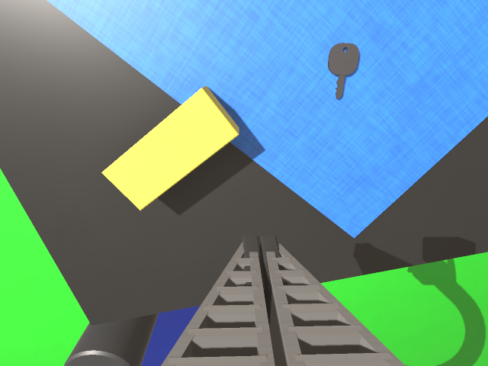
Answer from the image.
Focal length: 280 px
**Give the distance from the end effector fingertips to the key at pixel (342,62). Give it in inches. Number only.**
7.4

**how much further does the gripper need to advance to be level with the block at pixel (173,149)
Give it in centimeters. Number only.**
12.1

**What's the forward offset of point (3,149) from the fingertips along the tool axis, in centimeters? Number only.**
16.0

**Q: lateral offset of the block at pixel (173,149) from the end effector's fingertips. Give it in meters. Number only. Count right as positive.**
-0.061

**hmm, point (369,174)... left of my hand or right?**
right

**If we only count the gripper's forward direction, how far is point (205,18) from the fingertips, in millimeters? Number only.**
158

